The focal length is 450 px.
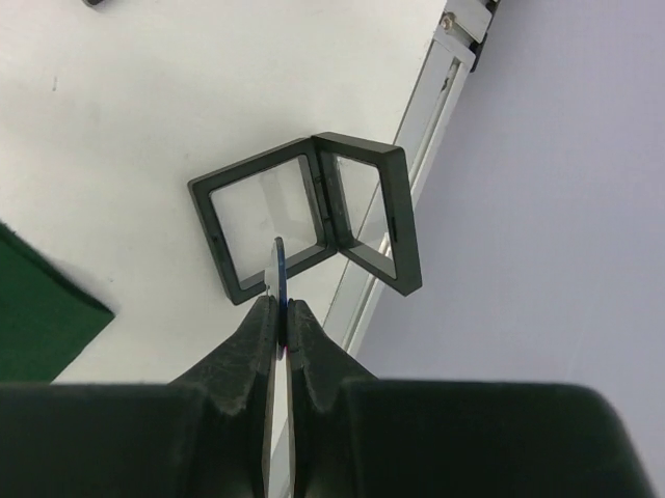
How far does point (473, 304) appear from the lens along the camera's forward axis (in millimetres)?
287

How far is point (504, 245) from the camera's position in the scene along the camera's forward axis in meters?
0.281

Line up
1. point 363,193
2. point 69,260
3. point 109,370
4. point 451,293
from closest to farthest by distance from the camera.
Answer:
1. point 69,260
2. point 109,370
3. point 363,193
4. point 451,293

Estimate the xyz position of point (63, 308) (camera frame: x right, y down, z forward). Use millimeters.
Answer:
(-119, 27, 188)

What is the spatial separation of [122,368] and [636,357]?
24.4cm

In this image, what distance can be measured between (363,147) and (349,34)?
0.081 metres

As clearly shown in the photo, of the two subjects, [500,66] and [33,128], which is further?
[500,66]

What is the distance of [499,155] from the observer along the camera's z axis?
298mm

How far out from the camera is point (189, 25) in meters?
0.191

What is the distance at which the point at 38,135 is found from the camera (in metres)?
0.169

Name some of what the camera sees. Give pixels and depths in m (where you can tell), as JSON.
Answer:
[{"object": "brooch", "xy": [278, 265]}, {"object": "open case", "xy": [322, 197], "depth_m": 0.253}]

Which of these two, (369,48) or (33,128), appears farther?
(369,48)

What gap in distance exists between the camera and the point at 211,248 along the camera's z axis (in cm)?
22.2

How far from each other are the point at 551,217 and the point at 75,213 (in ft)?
0.806

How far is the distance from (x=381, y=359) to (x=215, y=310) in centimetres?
14.0

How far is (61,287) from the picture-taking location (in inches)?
7.32

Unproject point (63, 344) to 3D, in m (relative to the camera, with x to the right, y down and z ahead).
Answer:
(-0.121, 0.043, 0.191)

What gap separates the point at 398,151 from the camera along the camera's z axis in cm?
18.7
